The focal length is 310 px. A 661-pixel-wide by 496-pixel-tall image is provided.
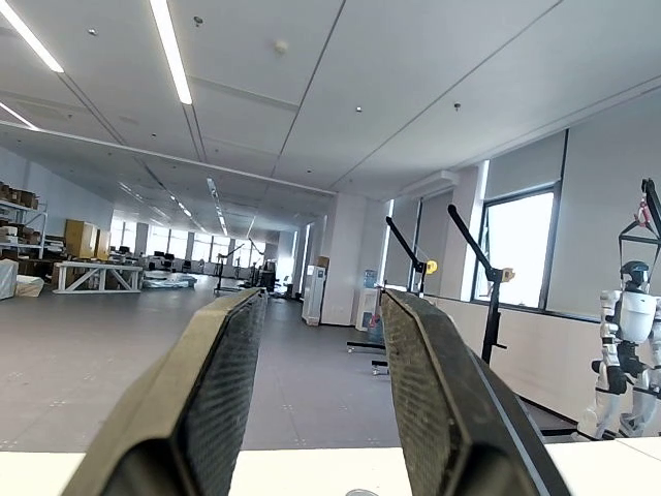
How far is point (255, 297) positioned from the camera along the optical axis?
91 mm

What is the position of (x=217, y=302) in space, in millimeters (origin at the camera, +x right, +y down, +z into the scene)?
(-29, 8, 80)

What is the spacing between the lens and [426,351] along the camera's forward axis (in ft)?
0.216

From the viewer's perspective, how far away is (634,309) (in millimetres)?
1639

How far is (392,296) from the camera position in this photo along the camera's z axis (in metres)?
0.087

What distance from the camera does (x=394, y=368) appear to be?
88mm

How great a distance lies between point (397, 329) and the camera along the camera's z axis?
83mm

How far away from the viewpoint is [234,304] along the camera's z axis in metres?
0.079

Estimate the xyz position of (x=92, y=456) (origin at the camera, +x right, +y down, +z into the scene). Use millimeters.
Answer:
(-43, 33, 56)

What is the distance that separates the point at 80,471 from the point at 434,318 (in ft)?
0.244

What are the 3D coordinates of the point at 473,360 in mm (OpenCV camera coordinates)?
(29, 18, 64)

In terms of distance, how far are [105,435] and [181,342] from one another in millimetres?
20

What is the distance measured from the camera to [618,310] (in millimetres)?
1676

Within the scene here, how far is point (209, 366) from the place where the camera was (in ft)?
0.204
